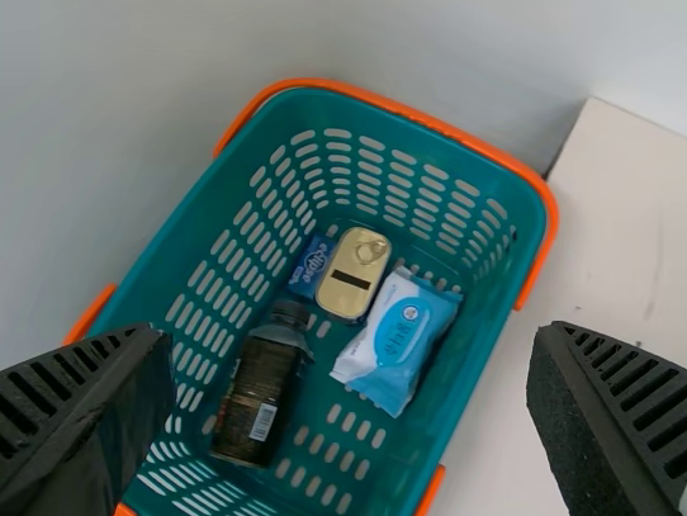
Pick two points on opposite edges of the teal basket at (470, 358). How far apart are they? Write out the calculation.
Actual size ≈ 25.7 cm
Edge pixels: (133, 265), (458, 418)
Size in the image = √((458 − 133)² + (418 − 265)²) = 359 px
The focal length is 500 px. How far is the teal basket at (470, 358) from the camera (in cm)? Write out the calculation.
Depth = focal length × actual size ÷ size in the image = 500 × 25.7 ÷ 359 = 35.8 cm
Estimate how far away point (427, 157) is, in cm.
46.1
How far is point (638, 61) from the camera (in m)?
0.45
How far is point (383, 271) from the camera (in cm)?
54.1
